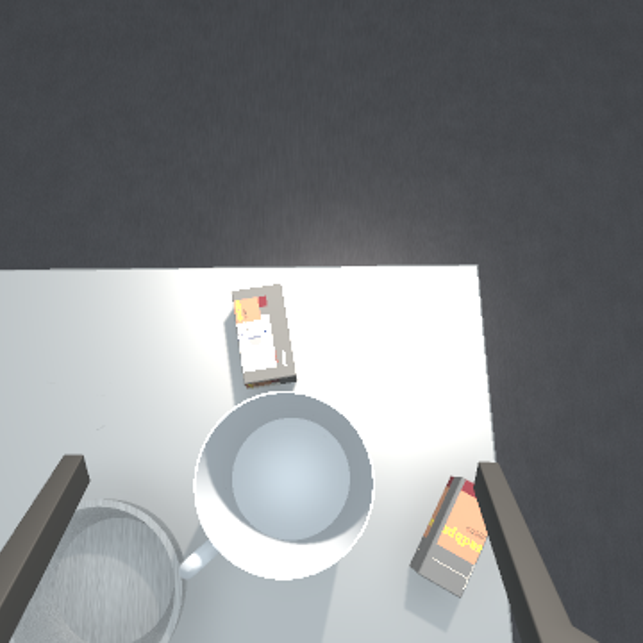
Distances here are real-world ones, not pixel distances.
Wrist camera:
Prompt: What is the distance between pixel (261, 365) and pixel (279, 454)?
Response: 69 mm

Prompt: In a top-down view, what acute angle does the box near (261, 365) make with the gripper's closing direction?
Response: 80 deg

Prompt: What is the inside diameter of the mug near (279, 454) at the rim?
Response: 96 mm

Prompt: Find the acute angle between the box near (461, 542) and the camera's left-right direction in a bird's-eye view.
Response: 62 deg

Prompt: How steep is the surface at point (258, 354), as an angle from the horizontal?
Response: 0 deg

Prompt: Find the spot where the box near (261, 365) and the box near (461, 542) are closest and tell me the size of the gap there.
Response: 136 mm

